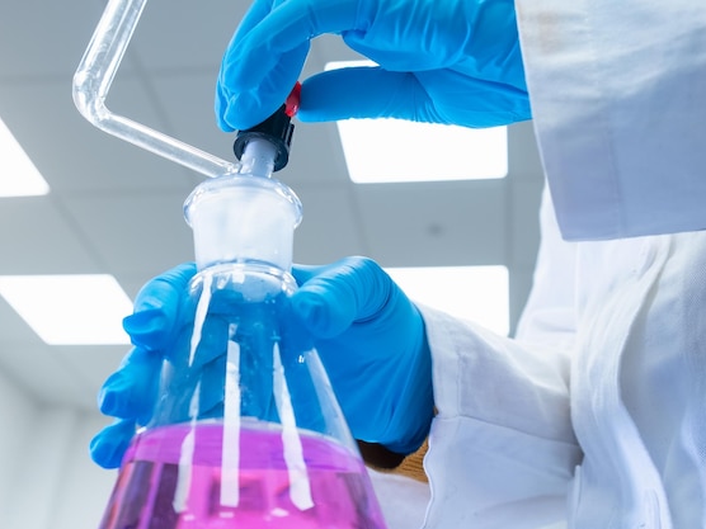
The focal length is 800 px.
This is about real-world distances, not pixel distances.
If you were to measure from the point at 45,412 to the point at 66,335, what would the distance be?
37.0 inches

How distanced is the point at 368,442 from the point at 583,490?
6.7 inches

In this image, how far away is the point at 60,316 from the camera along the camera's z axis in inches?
128

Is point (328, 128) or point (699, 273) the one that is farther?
point (328, 128)

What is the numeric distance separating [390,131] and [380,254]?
2.14 feet

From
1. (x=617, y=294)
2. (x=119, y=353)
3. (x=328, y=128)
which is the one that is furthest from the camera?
(x=119, y=353)

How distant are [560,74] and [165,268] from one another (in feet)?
8.51

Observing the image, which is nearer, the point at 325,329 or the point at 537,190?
the point at 325,329

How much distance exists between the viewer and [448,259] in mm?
2690

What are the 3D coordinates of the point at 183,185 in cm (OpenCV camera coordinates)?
(-52, -24, 245)

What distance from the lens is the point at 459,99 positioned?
2.12ft

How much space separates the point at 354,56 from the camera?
2.01 metres

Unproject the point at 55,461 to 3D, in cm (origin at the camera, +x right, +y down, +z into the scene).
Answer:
(-149, 98, 401)

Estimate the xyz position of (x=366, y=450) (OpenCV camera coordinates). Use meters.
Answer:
(0.01, 0.15, 0.66)

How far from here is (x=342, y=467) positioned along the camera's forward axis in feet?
1.21

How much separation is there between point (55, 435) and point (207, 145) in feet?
7.96

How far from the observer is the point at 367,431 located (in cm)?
61

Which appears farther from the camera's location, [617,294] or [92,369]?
[92,369]

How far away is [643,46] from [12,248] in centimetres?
272

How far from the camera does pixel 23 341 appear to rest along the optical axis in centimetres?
347

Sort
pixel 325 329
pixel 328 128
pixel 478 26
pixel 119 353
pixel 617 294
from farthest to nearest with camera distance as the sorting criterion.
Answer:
pixel 119 353 → pixel 328 128 → pixel 617 294 → pixel 478 26 → pixel 325 329

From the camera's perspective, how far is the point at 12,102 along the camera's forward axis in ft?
7.19

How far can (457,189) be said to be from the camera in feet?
7.78
